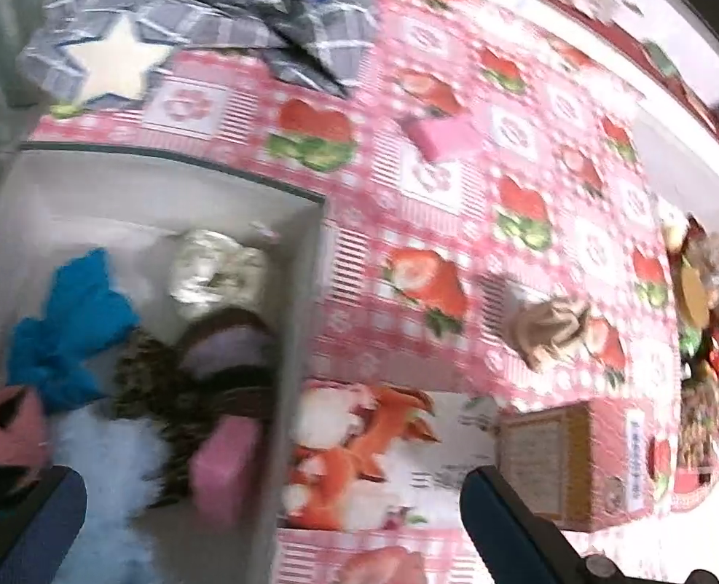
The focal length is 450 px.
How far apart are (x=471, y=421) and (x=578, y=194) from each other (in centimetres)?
39.2

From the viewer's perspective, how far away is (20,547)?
0.06m

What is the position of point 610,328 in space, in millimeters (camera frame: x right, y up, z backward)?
(303, -34, -476)

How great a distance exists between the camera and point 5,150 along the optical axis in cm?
81.0

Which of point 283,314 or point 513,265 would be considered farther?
point 513,265

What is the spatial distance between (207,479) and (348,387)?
102 millimetres

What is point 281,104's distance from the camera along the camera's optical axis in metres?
0.41

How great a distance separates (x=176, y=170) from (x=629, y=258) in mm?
562

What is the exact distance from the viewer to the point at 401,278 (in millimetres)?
385

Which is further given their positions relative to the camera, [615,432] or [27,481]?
[615,432]

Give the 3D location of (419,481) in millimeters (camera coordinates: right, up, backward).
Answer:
(41, -116, -261)

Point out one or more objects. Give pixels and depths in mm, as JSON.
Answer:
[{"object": "pink-and-black roll", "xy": [7, 429], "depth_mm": 173}, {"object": "white star", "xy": [119, 62], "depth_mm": 343}, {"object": "brown box", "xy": [554, 466], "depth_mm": 243}, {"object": "white dotted scrunchie", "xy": [215, 273], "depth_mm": 286}, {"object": "fox", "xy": [357, 451], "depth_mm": 253}, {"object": "blue cloth", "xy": [76, 320], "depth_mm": 242}]

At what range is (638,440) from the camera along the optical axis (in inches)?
9.18

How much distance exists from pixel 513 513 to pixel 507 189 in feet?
1.46

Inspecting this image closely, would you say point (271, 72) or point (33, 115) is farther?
point (33, 115)

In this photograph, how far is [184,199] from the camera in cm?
28.4

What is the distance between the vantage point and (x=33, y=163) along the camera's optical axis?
226mm

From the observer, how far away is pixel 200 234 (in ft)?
1.00
